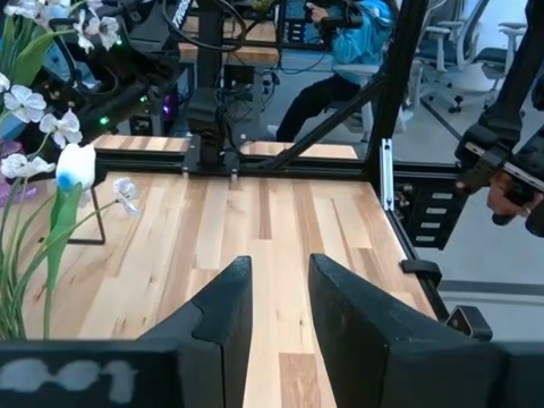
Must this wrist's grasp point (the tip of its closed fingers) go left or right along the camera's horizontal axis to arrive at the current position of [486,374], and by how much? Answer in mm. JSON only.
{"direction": "right", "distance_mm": 19}

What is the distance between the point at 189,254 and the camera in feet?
2.000

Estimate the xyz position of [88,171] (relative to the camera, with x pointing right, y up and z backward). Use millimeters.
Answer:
(-173, 31, -336)

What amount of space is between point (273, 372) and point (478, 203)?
8.197ft

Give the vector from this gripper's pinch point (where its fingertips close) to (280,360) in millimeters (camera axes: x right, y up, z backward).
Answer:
(7, -179, -353)

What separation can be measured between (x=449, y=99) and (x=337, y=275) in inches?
175.56

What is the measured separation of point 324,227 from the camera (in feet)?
2.297

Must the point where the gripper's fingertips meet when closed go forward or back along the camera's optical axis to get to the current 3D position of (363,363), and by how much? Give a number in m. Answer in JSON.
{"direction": "back", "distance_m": 0.039}

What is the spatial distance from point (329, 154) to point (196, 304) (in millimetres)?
879

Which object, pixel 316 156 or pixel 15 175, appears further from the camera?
pixel 316 156

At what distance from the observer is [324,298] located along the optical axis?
0.298 feet

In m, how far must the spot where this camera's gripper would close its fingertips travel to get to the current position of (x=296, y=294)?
0.465

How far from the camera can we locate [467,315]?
18.82 inches

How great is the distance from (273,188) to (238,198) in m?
0.088

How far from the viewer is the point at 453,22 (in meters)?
3.859

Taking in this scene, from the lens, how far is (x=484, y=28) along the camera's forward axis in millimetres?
3777

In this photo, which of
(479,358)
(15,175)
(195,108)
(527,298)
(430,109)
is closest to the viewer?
(479,358)

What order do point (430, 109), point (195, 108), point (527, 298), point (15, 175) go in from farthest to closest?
1. point (430, 109)
2. point (527, 298)
3. point (195, 108)
4. point (15, 175)

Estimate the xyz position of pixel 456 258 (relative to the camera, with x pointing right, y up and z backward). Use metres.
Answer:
(1.000, -0.300, -2.048)

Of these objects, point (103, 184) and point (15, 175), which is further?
point (103, 184)

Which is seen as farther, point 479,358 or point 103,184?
point 103,184

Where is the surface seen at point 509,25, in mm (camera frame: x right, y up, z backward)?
(2322, 1751, -3720)

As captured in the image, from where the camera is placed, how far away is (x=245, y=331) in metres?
0.083

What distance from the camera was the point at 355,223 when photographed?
2.356ft

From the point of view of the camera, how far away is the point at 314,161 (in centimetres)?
88.1

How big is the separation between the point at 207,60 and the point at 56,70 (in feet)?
1.125

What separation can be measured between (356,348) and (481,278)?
2.169m
